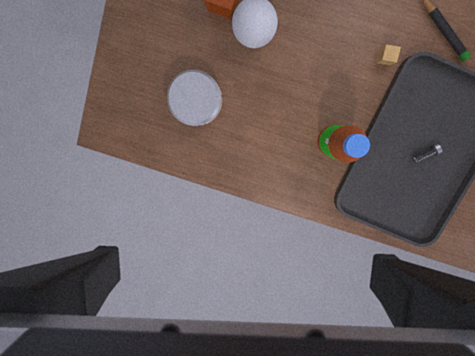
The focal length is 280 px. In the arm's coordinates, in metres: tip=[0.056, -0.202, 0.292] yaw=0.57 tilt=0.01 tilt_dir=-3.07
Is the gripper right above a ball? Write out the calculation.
Ball: pixel (254, 23)
Spot straight below the gripper: (248, 158)
Offset right in the picture ≈ 0.004 m
Offset up in the picture ≈ 0.195 m
Picture right, in the arm's axes = (cos(yaw), sin(yaw)) = (cos(0.57), sin(0.57)) = (0.842, 0.540)
Picture up, in the arm's axes = (-sin(yaw), cos(yaw)) = (-0.540, 0.842)
Move = offset right * picture right + offset up * picture up = 0.004 * (0.842, 0.540) + 0.195 * (-0.540, 0.842) = (-0.102, 0.166) m
Goal = tip + move = (0.056, -0.202) + (-0.102, 0.166) = (-0.046, -0.036) m
Length of the move = sqrt((-0.102)^2 + 0.166^2) = 0.195 m
Lined up (within 0.02 m)? 0.195 >= 0.02, so no
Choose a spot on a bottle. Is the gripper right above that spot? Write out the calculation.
Bottle: pixel (344, 142)
Spot straight below the gripper: (248, 158)
Offset right in the picture ≈ 0.126 m
Offset up in the picture ≈ 0.037 m
Picture right, in the arm's axes = (cos(yaw), sin(yaw)) = (cos(0.57), sin(0.57)) = (0.842, 0.540)
Picture up, in the arm's axes = (-sin(yaw), cos(yaw)) = (-0.540, 0.842)
Move = offset right * picture right + offset up * picture up = 0.126 * (0.842, 0.540) + 0.037 * (-0.540, 0.842) = (0.086, 0.099) m
Goal = tip + move = (0.056, -0.202) + (0.086, 0.099) = (0.142, -0.103) m
Length of the move = sqrt(0.086^2 + 0.099^2) = 0.131 m
Lined up (within 0.02 m)? 0.131 >= 0.02, so no
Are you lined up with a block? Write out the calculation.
Block: pixel (388, 55)
Spot straight below the gripper: (248, 158)
Offset right in the picture ≈ 0.206 m
Offset up in the picture ≈ 0.165 m
Picture right, in the arm's axes = (cos(yaw), sin(yaw)) = (cos(0.57), sin(0.57)) = (0.842, 0.540)
Picture up, in the arm's axes = (-sin(yaw), cos(yaw)) = (-0.540, 0.842)
Move = offset right * picture right + offset up * picture up = 0.206 * (0.842, 0.540) + 0.165 * (-0.540, 0.842) = (0.084, 0.250) m
Goal = tip + move = (0.056, -0.202) + (0.084, 0.250) = (0.140, 0.048) m
Length of the move = sqrt(0.084^2 + 0.250^2) = 0.264 m
Lined up (within 0.02 m)? 0.264 >= 0.02, so no
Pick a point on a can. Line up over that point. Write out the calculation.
Can: pixel (194, 97)
Spot straight below the gripper: (248, 158)
Offset right in the picture ≈ -0.087 m
Offset up in the picture ≈ 0.099 m
Picture right, in the arm's axes = (cos(yaw), sin(yaw)) = (cos(0.57), sin(0.57)) = (0.842, 0.540)
Picture up, in the arm's axes = (-sin(yaw), cos(yaw)) = (-0.540, 0.842)
Move = offset right * picture right + offset up * picture up = -0.087 * (0.842, 0.540) + 0.099 * (-0.540, 0.842) = (-0.127, 0.036) m
Goal = tip + move = (0.056, -0.202) + (-0.127, 0.036) = (-0.071, -0.166) m
Length of the move = sqrt((-0.127)^2 + 0.036^2) = 0.132 m
Lined up already (within 0.02 m)? 0.132 >= 0.02, so no
